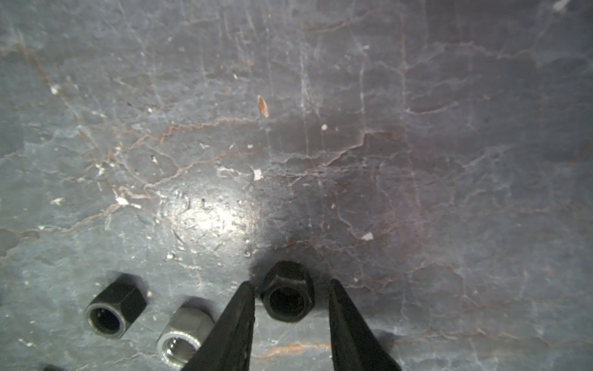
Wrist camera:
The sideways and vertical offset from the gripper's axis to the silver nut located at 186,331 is 0.047 m to the left and 0.015 m down.
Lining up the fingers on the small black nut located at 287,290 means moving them 0.001 m to the left and 0.002 m up.
